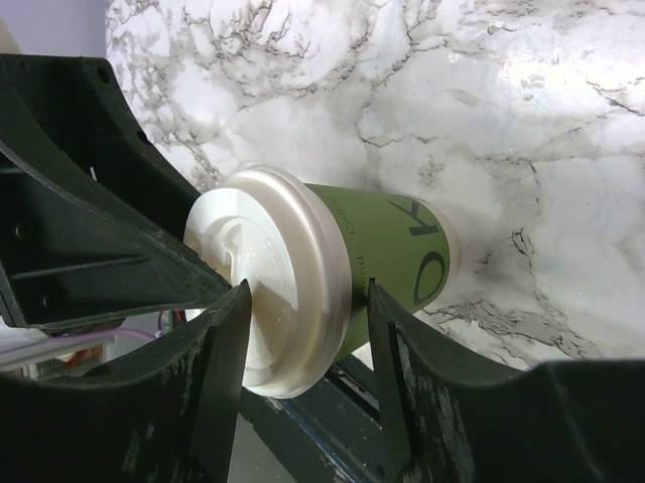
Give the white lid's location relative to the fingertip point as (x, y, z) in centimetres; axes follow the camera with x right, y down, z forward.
(-1.7, -2.5, -0.8)

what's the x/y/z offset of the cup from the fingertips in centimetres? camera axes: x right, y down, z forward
(0.0, -1.9, -1.5)

